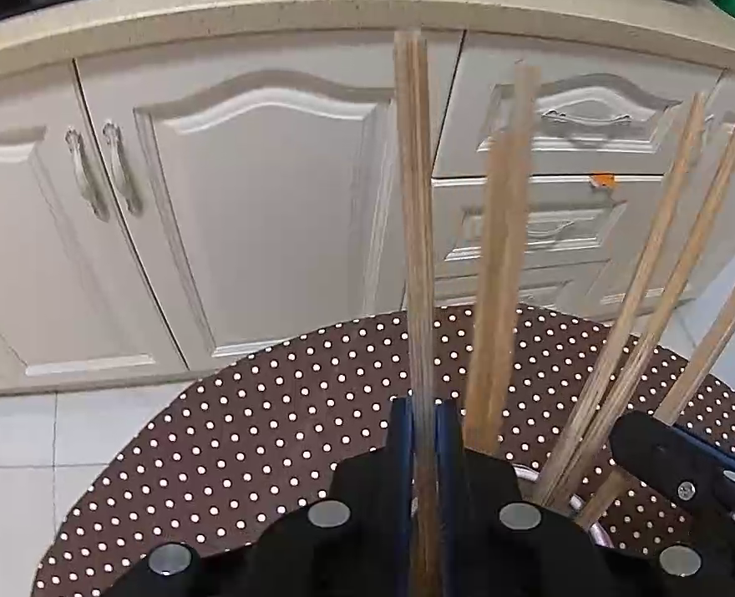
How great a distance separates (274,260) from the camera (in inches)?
28.65

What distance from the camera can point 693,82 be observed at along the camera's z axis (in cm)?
55.4

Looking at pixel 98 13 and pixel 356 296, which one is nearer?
pixel 98 13

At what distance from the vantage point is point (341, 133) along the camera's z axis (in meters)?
0.564

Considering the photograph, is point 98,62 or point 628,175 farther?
point 628,175

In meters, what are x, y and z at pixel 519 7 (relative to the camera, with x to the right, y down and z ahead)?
(0.148, -0.296, 0.447)

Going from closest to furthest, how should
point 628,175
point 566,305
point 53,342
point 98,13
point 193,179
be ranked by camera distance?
point 98,13, point 193,179, point 628,175, point 53,342, point 566,305

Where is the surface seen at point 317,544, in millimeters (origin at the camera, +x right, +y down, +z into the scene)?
(-8, 37, 72)

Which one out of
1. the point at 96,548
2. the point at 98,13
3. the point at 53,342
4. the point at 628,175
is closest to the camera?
the point at 96,548

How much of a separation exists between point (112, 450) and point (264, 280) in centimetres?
52.1

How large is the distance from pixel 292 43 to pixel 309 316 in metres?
0.496

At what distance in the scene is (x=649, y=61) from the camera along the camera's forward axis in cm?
52.2

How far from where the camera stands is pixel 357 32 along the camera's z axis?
456 millimetres

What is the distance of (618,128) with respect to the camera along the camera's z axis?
619mm

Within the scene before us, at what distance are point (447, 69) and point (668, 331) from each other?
1028mm

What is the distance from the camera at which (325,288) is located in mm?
807

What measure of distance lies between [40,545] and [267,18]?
3.293 feet

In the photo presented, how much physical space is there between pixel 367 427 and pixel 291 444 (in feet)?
0.144

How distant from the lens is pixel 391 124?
0.564 meters

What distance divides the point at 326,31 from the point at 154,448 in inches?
15.49

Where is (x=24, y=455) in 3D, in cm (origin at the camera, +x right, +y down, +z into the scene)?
(-73.9, 33.1, 88.4)

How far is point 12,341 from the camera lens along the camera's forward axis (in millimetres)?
757

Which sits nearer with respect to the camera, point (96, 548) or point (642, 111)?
point (96, 548)
